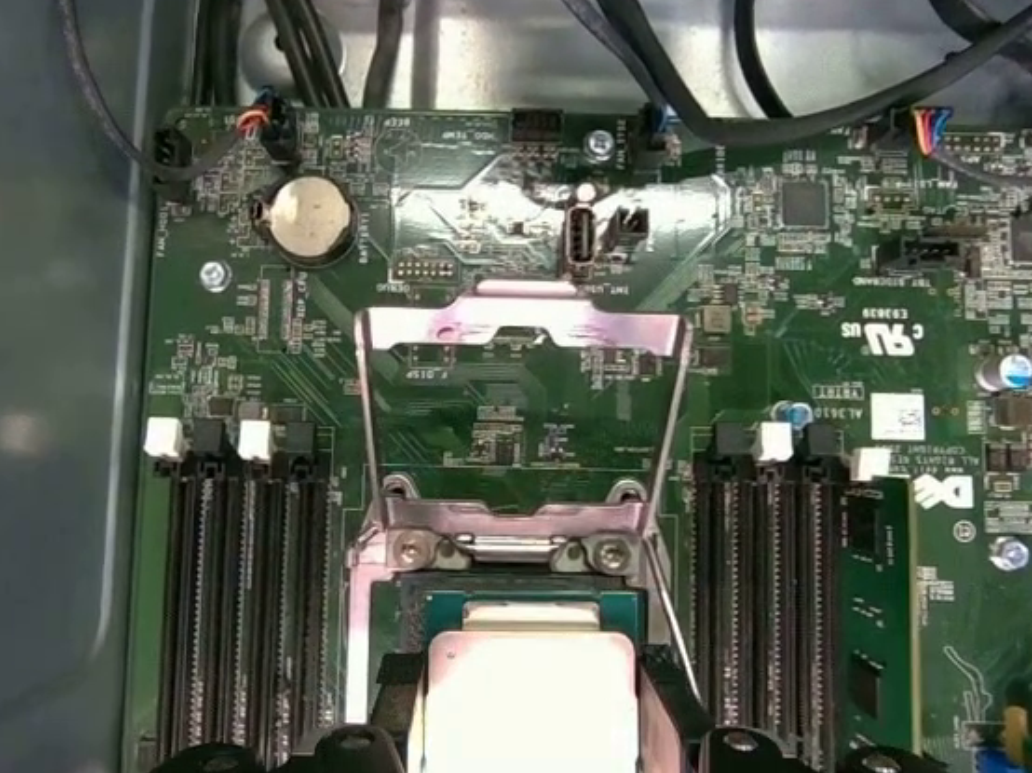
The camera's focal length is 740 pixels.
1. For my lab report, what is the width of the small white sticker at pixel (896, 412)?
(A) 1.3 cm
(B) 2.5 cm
(A) 1.3 cm
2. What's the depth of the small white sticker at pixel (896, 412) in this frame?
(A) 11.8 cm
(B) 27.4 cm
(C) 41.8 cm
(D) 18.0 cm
(D) 18.0 cm
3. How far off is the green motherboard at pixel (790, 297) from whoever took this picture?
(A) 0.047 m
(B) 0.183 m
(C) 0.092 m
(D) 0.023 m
(B) 0.183 m
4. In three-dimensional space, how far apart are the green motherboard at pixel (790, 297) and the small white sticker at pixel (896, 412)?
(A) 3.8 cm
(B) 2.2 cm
(A) 3.8 cm
